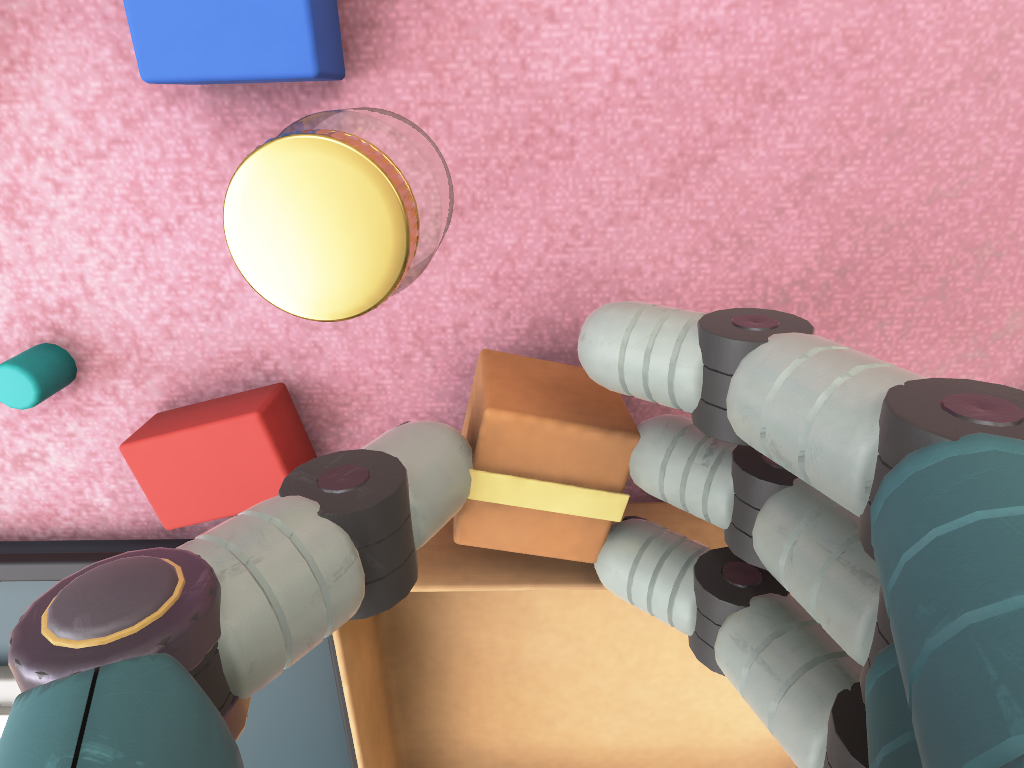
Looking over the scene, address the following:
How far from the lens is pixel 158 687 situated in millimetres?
106

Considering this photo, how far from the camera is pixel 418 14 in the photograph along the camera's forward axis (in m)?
0.203

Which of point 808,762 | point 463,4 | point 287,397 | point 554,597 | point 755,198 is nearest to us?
point 808,762

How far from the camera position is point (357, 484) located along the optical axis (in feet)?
0.527

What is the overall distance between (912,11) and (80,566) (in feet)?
1.164

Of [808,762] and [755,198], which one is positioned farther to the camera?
[755,198]

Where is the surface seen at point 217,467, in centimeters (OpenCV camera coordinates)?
(-10.5, 3.0, 23.6)

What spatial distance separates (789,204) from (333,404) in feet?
0.590

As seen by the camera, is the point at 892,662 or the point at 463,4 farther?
the point at 463,4

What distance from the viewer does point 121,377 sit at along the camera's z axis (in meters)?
0.254

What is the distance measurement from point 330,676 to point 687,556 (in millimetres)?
189

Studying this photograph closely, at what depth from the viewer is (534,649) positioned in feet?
0.979

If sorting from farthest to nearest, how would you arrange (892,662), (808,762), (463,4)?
(463,4)
(808,762)
(892,662)

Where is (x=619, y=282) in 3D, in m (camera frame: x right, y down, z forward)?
(0.038, -0.036, 0.235)

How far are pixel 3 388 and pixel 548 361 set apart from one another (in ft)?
0.626

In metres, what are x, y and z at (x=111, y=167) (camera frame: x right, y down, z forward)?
(-0.134, -0.073, 0.222)

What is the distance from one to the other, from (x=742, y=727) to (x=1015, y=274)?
23.0cm

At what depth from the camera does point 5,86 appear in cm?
21.3

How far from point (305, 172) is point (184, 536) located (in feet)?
0.640

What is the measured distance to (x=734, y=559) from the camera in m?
0.190

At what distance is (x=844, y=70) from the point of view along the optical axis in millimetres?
207

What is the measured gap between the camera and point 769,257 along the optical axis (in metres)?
0.231
